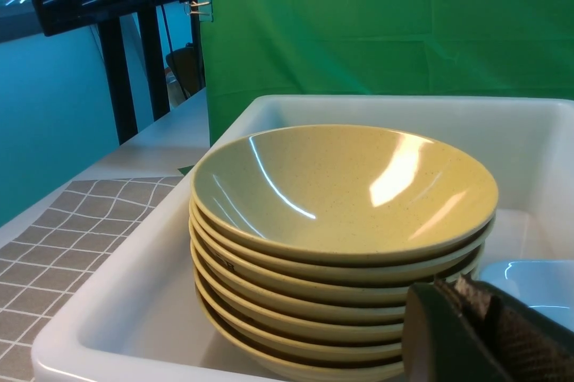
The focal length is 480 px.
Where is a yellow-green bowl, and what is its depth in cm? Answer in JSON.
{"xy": [324, 194], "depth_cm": 45.3}
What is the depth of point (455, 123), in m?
0.63
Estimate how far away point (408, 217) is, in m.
0.41
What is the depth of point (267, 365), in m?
0.32
